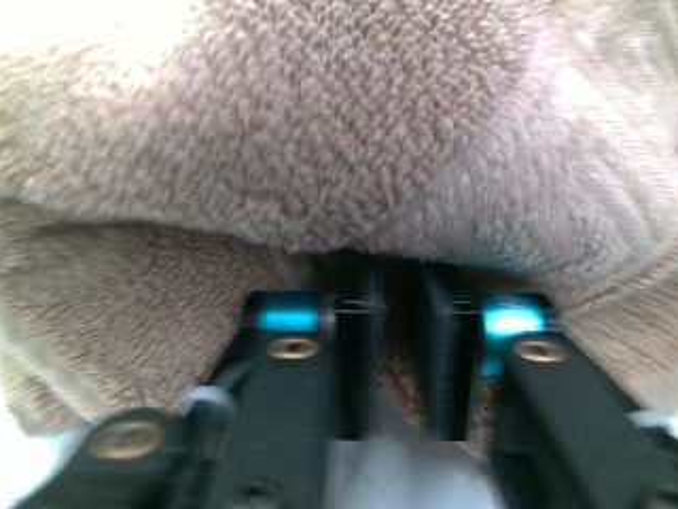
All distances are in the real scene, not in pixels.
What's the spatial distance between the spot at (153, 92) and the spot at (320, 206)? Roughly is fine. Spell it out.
three centimetres
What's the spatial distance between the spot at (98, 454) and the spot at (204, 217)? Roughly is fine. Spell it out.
four centimetres
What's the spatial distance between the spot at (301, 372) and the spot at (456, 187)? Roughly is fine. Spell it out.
four centimetres
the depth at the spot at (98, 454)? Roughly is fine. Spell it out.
five centimetres
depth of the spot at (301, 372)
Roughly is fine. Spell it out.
seven centimetres
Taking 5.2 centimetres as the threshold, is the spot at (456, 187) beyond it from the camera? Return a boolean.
true
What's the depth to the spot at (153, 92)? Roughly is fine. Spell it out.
seven centimetres
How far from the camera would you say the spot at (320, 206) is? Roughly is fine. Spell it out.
eight centimetres
